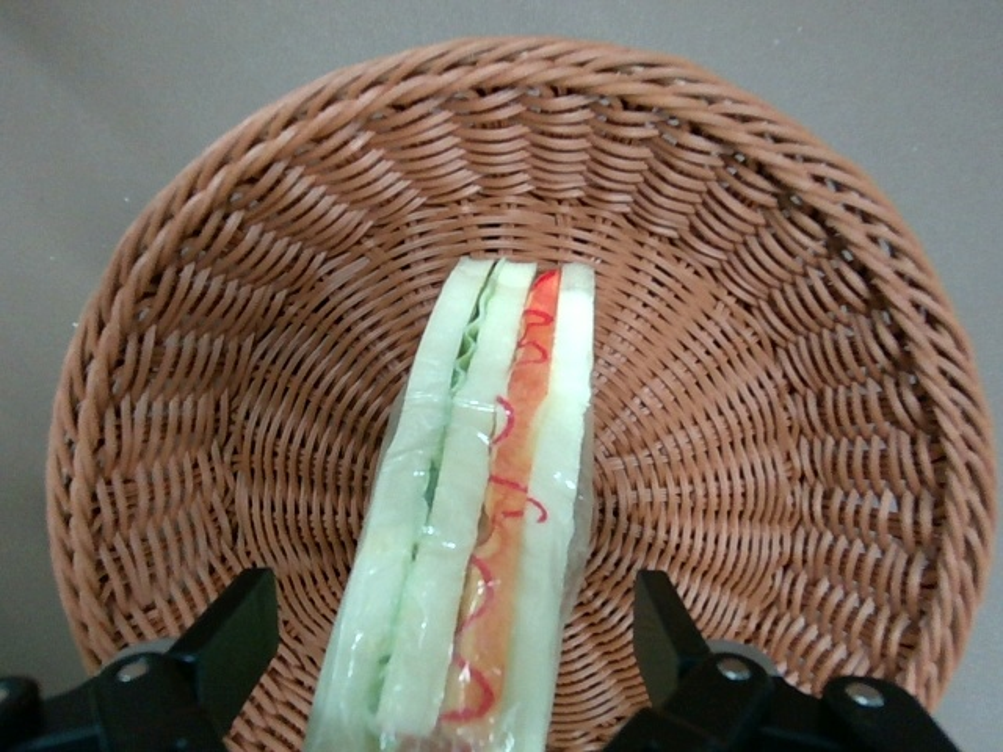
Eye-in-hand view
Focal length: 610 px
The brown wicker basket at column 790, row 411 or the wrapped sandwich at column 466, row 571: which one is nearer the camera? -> The wrapped sandwich.
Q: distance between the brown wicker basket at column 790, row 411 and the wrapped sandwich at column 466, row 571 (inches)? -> 5.9 in.
